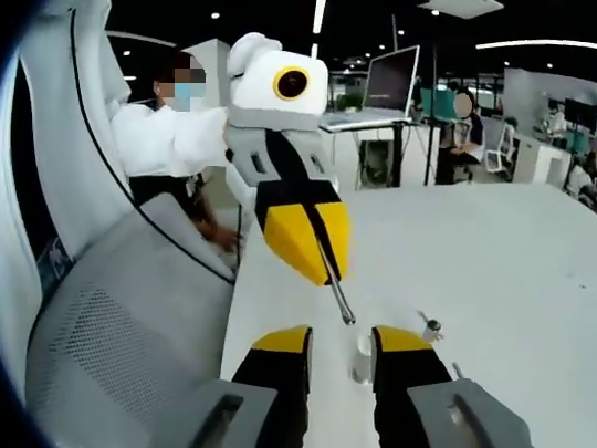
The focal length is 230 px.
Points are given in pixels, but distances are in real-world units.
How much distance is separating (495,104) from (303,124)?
553.1cm

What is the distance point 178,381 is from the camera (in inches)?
7.62

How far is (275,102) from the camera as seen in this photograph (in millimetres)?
156

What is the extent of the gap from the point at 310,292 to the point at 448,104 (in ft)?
6.045

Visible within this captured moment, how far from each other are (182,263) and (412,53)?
2.504 ft

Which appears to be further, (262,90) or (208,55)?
(208,55)

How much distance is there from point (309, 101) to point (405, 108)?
1.845 ft

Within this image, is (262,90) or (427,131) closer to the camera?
(262,90)

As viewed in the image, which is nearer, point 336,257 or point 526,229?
point 336,257

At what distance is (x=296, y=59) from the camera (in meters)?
0.137

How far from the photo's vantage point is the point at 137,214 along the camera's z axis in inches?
9.69

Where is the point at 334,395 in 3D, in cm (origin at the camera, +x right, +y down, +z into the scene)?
(2.9, 16.4, 18.0)

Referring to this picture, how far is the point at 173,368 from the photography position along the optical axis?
20.0cm

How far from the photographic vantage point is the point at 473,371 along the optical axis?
0.159 m

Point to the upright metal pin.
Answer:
(362, 360)

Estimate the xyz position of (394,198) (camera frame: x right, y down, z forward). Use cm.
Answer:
(22.8, -6.2, 53.0)

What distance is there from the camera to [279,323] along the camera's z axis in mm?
269

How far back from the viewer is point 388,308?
265mm
